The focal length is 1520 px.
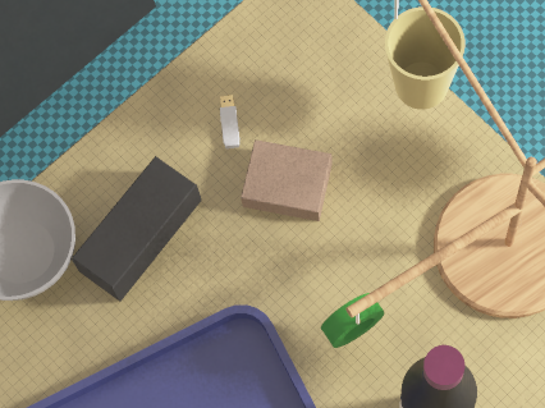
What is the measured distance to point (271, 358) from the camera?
4.423 feet

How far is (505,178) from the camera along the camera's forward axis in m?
1.378

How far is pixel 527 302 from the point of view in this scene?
4.392ft

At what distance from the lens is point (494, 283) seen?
1346 mm

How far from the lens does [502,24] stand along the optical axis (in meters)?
2.161

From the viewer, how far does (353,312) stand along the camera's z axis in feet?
3.986

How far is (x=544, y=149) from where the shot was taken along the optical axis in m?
2.096

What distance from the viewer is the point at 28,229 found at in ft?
4.597

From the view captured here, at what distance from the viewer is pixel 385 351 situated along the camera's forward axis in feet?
4.419
